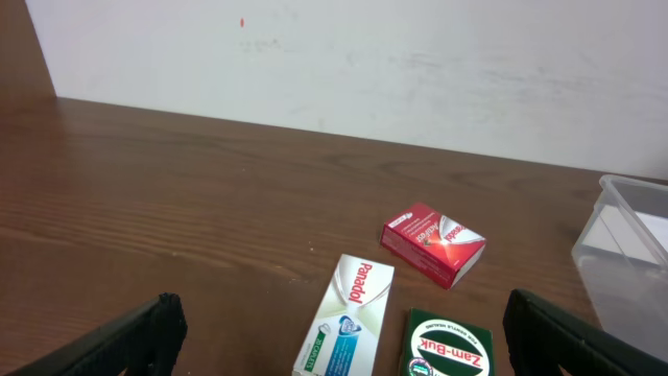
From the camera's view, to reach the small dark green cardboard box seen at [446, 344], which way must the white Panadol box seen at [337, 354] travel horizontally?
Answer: Right.
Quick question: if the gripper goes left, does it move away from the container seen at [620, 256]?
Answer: Yes.
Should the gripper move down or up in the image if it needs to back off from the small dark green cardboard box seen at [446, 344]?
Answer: Up.
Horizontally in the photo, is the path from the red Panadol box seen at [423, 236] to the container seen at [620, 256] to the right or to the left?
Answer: Right.
